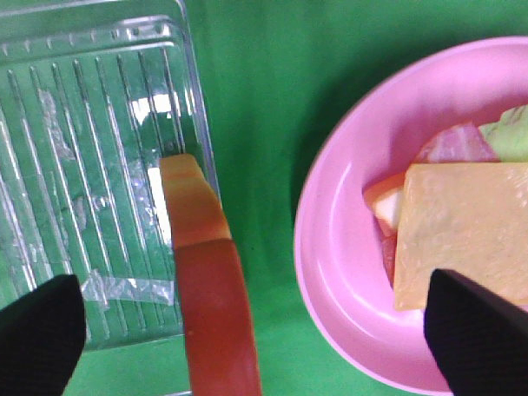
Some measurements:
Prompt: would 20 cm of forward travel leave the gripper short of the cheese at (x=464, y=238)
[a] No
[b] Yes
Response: [a]

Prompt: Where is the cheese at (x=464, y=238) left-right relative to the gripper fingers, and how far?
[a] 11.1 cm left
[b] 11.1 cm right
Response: [b]

